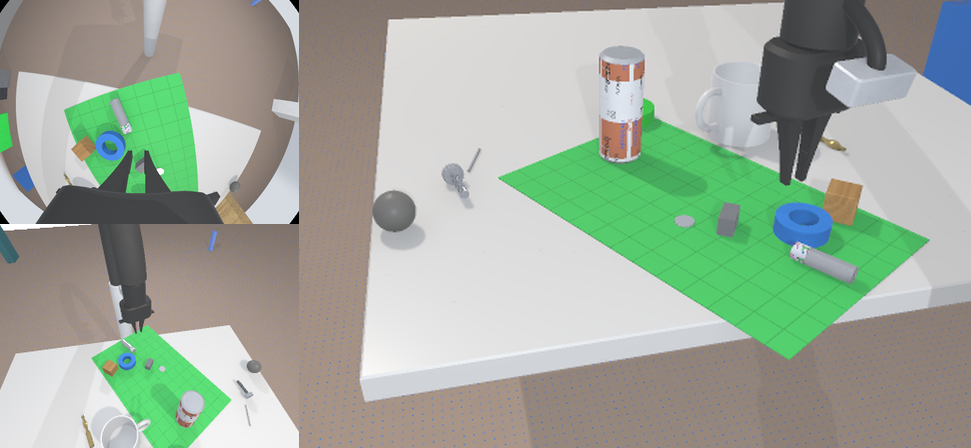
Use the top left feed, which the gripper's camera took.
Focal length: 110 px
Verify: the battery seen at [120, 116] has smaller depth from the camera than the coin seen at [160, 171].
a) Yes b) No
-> a
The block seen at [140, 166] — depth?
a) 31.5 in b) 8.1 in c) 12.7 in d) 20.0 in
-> b
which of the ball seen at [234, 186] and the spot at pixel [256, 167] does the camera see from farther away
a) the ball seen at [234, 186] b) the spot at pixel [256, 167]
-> b
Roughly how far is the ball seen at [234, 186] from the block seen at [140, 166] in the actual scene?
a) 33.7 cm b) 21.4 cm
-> a
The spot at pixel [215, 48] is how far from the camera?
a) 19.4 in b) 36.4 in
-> b
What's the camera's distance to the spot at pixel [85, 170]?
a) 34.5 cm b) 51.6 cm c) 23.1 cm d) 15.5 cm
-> c
